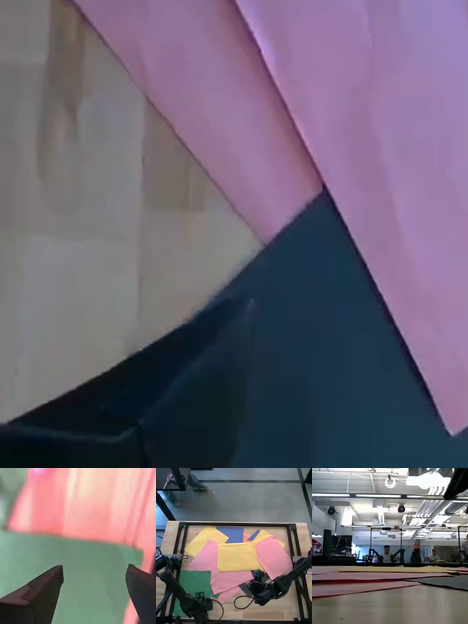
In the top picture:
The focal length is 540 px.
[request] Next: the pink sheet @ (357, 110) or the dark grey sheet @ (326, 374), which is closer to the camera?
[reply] The dark grey sheet
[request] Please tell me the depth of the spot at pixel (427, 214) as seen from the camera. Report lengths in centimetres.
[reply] 24.0 cm
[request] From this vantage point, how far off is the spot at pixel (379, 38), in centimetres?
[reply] 26.7 cm
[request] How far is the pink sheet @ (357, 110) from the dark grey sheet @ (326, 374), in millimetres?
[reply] 125 mm
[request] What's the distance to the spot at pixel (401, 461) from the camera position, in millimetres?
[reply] 210 mm
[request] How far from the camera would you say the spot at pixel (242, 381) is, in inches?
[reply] 3.8 in
